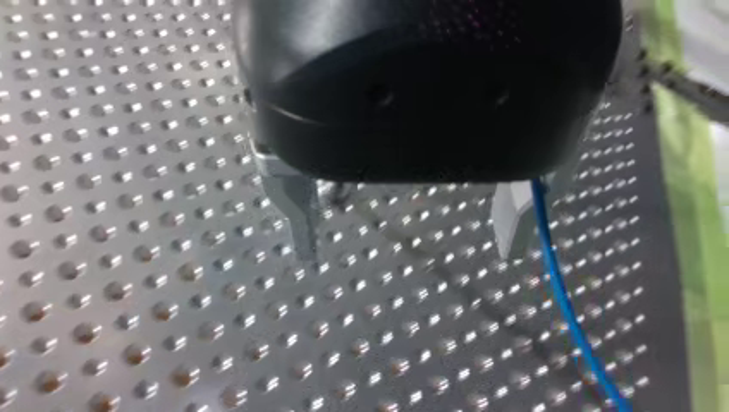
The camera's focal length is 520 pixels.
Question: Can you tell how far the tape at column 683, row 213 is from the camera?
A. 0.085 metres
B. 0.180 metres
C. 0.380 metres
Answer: C

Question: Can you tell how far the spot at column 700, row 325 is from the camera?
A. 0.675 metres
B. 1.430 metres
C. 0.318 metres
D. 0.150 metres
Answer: C

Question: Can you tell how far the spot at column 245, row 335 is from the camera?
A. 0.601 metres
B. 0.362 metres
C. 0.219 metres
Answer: C

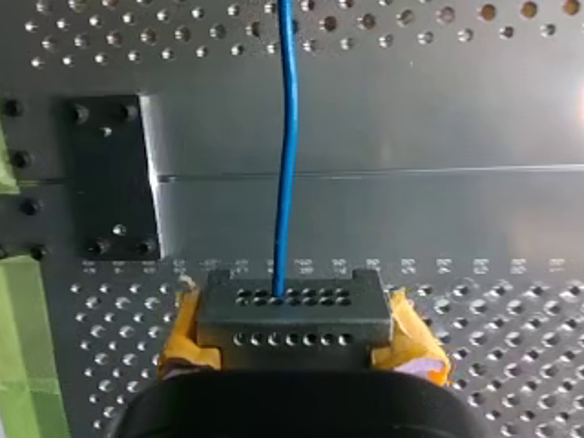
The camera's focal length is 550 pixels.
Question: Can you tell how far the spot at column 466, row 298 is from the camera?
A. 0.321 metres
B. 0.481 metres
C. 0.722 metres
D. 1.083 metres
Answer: A

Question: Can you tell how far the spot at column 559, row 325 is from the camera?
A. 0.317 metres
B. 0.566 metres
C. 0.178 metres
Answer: A

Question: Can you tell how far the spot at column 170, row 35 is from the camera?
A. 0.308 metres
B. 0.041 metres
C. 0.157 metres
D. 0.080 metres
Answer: A

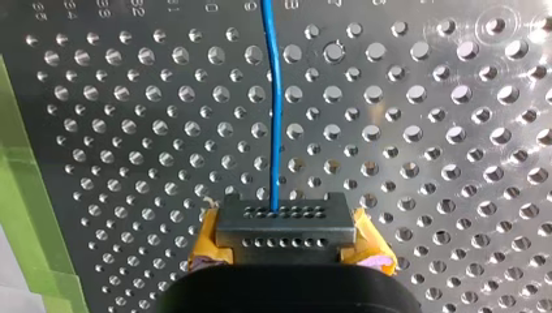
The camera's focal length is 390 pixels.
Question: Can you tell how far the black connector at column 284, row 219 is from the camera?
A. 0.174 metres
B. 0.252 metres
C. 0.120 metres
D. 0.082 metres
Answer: C

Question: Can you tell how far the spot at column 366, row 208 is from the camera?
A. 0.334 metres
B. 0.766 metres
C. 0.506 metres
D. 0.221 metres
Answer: D

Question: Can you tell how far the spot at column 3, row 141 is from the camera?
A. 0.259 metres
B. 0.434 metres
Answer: A

